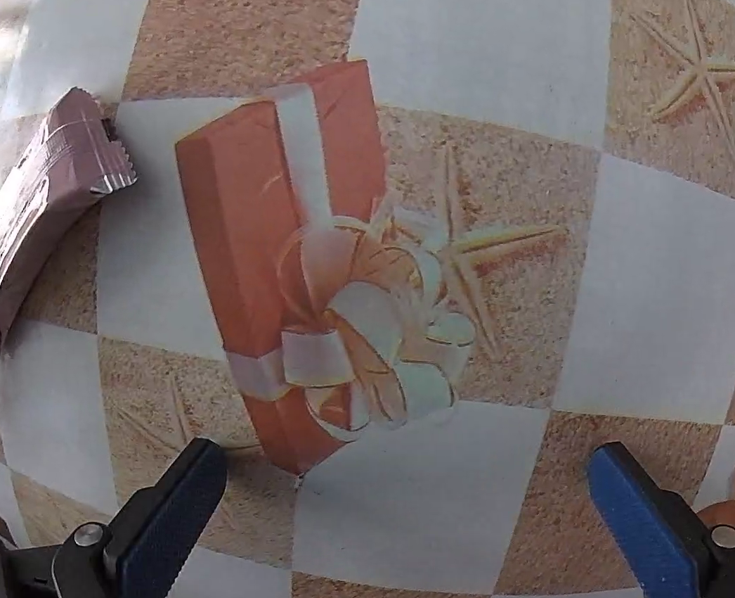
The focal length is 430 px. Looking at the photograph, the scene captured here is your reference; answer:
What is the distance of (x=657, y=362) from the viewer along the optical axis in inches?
4.44

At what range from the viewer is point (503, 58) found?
10.0cm

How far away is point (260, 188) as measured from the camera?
98 millimetres

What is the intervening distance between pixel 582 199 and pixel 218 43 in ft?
0.346

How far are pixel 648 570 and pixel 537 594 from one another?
85mm

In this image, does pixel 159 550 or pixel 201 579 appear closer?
pixel 159 550

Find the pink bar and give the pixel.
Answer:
[35, 202]

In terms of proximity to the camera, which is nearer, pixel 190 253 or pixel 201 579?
pixel 190 253

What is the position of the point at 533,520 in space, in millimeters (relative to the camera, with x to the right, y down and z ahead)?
(57, 77, 129)

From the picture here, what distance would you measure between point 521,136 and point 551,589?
0.535 ft

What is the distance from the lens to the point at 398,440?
4.88 inches

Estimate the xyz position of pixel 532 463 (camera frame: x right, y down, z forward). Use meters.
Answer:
(0.052, 0.053, 0.125)

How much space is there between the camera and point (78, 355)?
127mm

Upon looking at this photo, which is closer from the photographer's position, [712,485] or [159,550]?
[159,550]

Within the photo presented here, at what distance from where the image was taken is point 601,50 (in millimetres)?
96

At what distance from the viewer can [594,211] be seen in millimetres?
107

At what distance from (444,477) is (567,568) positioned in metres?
0.069

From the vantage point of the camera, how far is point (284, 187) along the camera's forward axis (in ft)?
0.320
